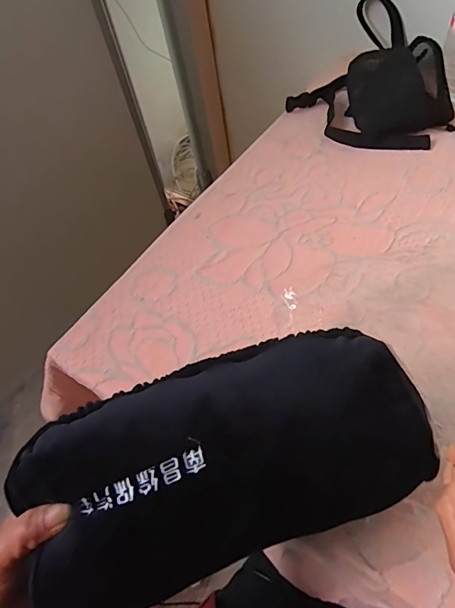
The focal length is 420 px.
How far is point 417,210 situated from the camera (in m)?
0.547

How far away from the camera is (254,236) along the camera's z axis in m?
0.558

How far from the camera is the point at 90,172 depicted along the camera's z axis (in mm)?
1180

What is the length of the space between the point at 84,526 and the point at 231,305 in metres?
0.280

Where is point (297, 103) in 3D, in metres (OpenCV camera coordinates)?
(0.123, -0.351, 0.698)

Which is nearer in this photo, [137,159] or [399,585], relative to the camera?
[399,585]

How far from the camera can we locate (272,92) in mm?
1049

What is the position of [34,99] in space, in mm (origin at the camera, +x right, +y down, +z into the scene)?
(-437, -469, 959)

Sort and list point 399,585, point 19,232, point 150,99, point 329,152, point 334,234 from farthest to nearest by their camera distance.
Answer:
1. point 150,99
2. point 19,232
3. point 329,152
4. point 334,234
5. point 399,585

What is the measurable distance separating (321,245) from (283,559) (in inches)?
14.41

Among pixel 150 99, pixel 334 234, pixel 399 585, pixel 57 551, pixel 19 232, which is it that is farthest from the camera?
pixel 150 99

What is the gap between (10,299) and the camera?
1115 millimetres

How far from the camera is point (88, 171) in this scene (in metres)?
1.174

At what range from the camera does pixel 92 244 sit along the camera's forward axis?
1285mm

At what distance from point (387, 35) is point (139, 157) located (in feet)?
2.666

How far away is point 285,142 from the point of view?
656 millimetres

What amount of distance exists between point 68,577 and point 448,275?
1.532 feet

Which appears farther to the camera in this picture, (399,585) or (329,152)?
(329,152)

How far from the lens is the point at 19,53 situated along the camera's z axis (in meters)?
0.886

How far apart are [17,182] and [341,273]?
2.693 ft

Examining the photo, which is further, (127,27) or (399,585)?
(127,27)

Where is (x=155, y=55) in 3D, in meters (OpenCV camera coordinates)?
(-0.250, -0.870, 1.425)

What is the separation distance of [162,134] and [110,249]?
0.563 meters
